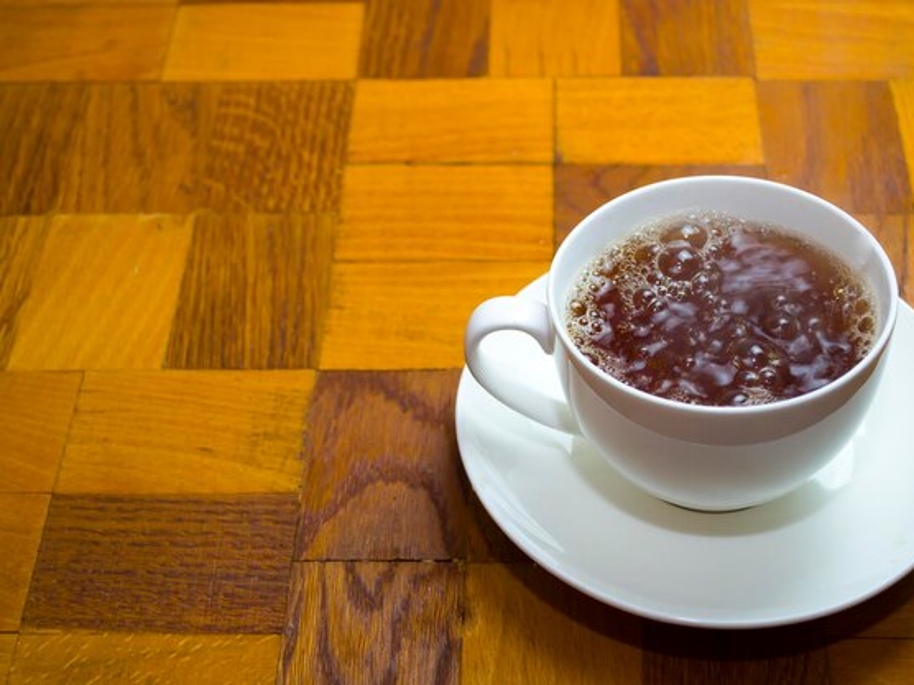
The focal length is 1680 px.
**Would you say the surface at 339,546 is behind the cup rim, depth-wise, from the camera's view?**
yep

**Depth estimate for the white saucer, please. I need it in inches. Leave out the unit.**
18.2

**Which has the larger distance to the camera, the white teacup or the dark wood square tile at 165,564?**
dark wood square tile

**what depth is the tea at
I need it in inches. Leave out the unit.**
18.2

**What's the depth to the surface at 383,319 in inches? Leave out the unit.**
22.4

